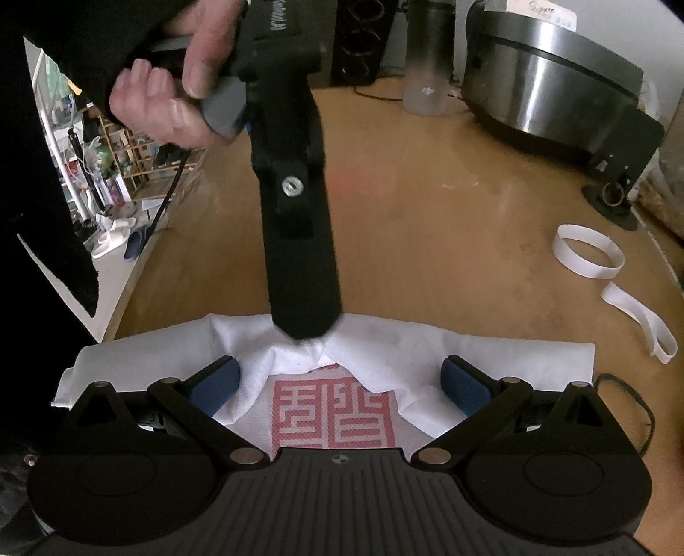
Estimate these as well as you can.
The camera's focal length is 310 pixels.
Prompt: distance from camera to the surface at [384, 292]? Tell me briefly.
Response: Maybe 7.7 inches.

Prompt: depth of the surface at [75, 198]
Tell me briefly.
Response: Roughly 52.4 inches.

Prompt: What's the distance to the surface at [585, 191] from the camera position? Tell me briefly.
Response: Estimated at 11.6 inches.

